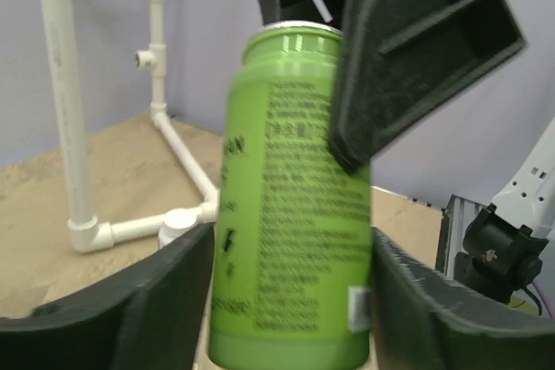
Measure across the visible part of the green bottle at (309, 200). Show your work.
Actual size ≈ 4.4 cm
Edges: (221, 196), (370, 203)
Size in pixels = √((370 − 221)² + (203 − 196)²) = 149 px
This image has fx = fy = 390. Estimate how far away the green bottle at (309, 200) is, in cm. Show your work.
Depth = focal length × actual size / size in pixels = 390 × 4.4 / 149 = 11.5 cm
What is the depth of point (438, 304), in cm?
7.7
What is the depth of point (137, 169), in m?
0.703
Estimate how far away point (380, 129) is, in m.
0.114
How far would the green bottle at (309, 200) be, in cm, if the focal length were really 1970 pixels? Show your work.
Depth = focal length × actual size / size in pixels = 1970 × 4.4 / 149 = 58.2 cm
